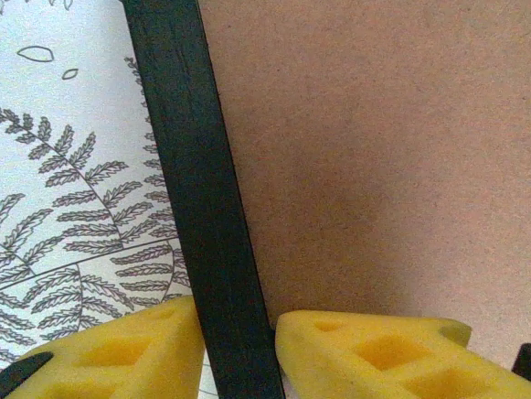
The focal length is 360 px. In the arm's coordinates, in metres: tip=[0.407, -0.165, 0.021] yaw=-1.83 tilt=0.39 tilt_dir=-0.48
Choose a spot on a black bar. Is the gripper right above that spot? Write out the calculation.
Black bar: pixel (194, 160)
Spot straight below the gripper: (286, 310)
Error right in the image ≈ -0.022 m
Error up in the image ≈ 0.040 m
Image right, in the arm's axes = (cos(yaw), sin(yaw)) = (cos(-1.83), sin(-1.83)) = (-0.256, -0.967)
Image up, in the arm's axes = (-sin(yaw), cos(yaw)) = (0.967, -0.256)
Move = error right × image right + error up × image up = -0.022 × (-0.256, -0.967) + 0.040 × (0.967, -0.256) = (0.044, 0.011) m
Target = tip + move = (0.407, -0.165) + (0.044, 0.011) = (0.451, -0.154) m
Length of the move = √(0.044² + 0.011²) = 0.045 m
Lined up (within 0.02 m)? 0.045 ≥ 0.02, so no
